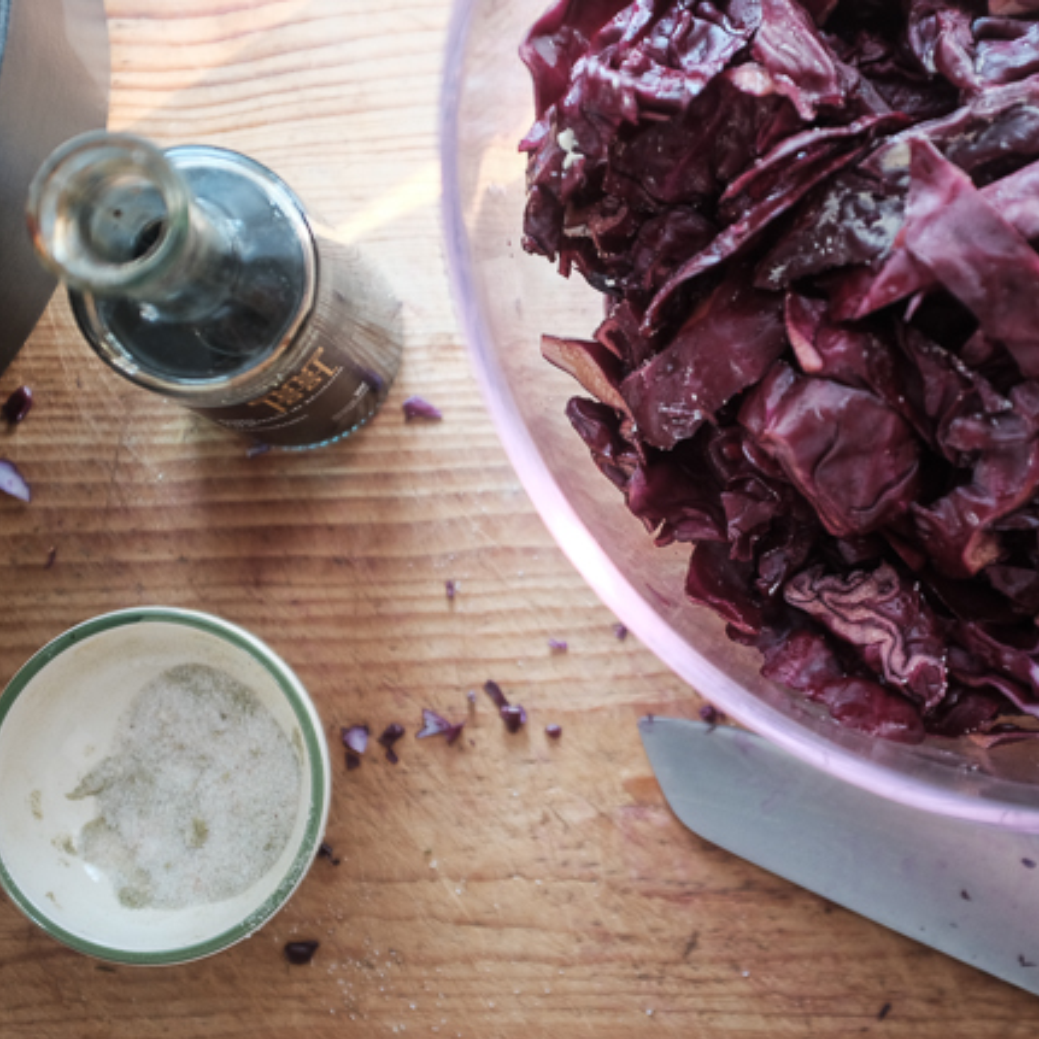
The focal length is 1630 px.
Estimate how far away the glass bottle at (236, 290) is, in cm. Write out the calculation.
Endpoints: (28, 188), (397, 373)
Real size ≈ 11.3 cm
Size in the image = √((397 - 28)² + (373 - 188)²) = 413 px
Distance = focal length × real size / size in the image = 1630 × 11.3 / 413 = 44.6 cm
